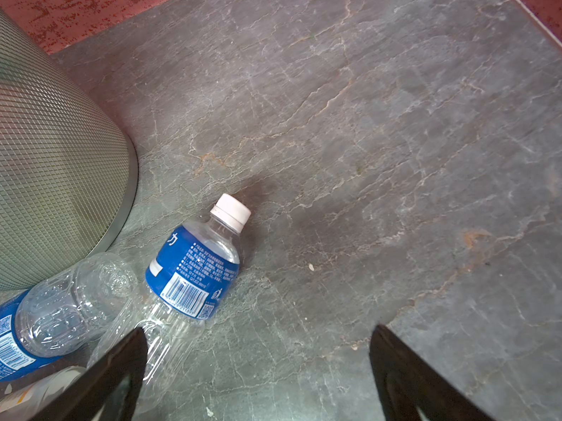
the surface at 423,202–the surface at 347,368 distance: 143 millimetres
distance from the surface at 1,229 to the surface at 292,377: 251 millimetres
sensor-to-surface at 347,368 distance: 194 millimetres
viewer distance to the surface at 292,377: 196 millimetres
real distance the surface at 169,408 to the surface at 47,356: 108 millimetres
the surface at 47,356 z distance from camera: 180 millimetres
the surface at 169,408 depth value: 198 millimetres
